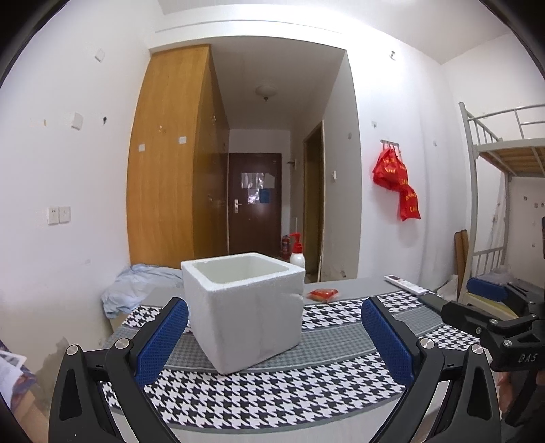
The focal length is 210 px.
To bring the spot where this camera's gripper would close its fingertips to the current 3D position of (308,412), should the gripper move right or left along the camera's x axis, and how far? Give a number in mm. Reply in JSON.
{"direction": "right", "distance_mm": 47}

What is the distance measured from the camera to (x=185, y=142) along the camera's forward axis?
1375mm

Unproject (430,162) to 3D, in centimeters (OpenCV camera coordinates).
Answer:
(152.7, -73.3, 153.6)

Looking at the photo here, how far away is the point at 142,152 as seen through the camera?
133.1cm

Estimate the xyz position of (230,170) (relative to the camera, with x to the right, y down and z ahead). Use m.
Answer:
(-0.852, -1.300, 3.884)

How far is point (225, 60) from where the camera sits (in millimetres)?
1563

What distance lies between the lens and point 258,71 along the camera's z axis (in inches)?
71.98

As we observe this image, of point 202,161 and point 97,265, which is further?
point 202,161

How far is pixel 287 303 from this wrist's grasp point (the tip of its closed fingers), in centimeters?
22.7

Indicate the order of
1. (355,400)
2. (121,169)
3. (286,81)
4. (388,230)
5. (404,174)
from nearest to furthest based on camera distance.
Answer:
(355,400) → (121,169) → (404,174) → (388,230) → (286,81)

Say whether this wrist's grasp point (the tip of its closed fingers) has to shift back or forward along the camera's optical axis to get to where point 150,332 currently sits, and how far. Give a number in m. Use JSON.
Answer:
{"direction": "back", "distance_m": 0.056}

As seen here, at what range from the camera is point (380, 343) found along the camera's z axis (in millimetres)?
83

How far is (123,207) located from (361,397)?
70.21 inches

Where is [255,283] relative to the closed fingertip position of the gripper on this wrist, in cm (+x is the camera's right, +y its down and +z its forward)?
(-2.7, 3.2, 16.8)

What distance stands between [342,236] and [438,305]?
144.4 centimetres

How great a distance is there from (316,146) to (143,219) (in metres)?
2.414

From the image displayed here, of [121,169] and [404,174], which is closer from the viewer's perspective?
[121,169]

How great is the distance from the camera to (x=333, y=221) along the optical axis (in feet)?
6.762

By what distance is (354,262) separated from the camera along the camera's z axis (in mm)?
1643

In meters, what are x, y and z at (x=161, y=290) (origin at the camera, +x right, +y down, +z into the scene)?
(-0.378, 0.181, 0.618)

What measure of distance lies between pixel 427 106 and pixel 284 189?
3.016 meters

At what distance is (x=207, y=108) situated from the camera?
1.647 m

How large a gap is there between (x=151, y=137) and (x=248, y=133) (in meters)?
2.851

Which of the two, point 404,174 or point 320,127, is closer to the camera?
point 404,174

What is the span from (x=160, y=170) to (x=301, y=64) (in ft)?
5.880

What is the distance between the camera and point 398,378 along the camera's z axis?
6.2 cm

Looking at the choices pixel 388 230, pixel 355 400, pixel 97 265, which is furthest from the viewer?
pixel 388 230
